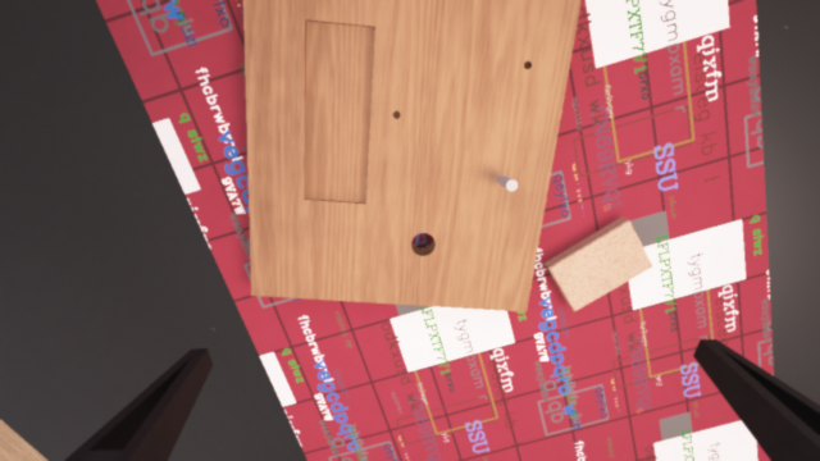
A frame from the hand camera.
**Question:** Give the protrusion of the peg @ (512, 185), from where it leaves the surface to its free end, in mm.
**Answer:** 22

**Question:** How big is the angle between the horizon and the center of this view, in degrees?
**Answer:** 74

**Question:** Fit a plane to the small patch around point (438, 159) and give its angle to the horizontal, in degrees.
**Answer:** 0

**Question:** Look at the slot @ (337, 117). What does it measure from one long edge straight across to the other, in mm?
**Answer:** 38

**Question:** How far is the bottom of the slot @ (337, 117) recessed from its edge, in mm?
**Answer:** 4

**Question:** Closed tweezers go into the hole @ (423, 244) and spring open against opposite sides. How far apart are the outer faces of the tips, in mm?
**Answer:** 15

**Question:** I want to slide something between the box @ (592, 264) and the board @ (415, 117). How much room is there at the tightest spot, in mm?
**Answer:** 12

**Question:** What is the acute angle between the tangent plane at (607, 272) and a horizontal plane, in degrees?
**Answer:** 0

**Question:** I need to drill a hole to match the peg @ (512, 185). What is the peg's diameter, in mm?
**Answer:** 6

